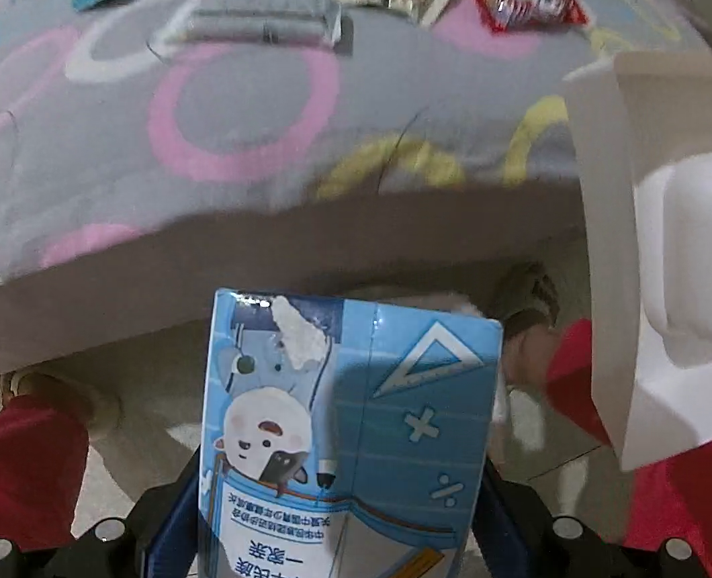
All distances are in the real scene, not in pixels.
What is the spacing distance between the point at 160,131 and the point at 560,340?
49.9 centimetres

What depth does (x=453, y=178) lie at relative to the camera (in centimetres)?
23.0

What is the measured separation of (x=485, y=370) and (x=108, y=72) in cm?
25.3

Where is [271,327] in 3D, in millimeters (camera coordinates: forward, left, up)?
(85, 18, -8)

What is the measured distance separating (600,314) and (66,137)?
0.248 meters

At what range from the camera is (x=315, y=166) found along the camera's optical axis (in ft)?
0.663

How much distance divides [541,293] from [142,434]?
2.176ft

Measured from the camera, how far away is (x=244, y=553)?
78 mm

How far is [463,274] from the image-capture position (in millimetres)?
682

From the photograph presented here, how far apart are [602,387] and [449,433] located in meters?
0.041

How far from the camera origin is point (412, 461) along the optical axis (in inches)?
3.07

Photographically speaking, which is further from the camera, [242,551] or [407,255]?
[407,255]

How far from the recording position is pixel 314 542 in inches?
3.02

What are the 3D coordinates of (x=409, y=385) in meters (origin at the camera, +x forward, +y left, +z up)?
(0.080, -0.011, -0.019)

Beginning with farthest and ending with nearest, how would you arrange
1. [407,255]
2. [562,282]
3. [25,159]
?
[562,282] → [407,255] → [25,159]

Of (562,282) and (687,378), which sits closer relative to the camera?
(687,378)

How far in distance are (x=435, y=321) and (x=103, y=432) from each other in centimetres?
62.5

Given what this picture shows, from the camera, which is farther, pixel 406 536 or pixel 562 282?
pixel 562 282

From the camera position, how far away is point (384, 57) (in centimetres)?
21.4

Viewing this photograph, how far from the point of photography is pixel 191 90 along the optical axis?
191mm

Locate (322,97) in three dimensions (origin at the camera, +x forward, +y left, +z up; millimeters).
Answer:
(201, 17, 102)

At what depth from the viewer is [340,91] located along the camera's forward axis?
0.668ft

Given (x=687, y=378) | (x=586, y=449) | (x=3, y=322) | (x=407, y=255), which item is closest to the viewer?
(x=687, y=378)
